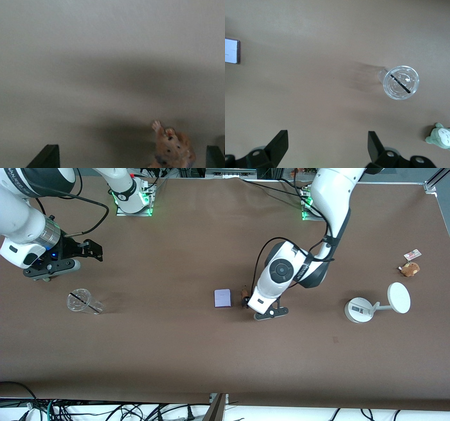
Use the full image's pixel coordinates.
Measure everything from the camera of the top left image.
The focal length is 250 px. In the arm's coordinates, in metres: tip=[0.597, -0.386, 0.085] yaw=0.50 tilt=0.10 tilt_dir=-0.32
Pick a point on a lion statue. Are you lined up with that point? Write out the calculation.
Lion statue: pixel (169, 163)
Spot straight below the gripper: (132, 103)
Error right in the picture ≈ 0.028 m
Error up in the picture ≈ -0.030 m
Picture right, in the arm's axes = (cos(yaw), sin(yaw)) = (cos(0.50), sin(0.50)) = (0.878, 0.479)
Picture up, in the arm's axes = (-sin(yaw), cos(yaw)) = (-0.479, 0.878)
Move = error right × picture right + error up × picture up = 0.028 × (0.878, 0.479) + (-0.030) × (-0.479, 0.878) = (0.039, -0.013) m
Target = tip + move = (0.597, -0.386) + (0.039, -0.013) = (0.636, -0.399) m
Length of the move = √(0.039² + (-0.013)²) = 0.041 m
Lined up (within 0.02 m)? 0.041 ≥ 0.02, so no
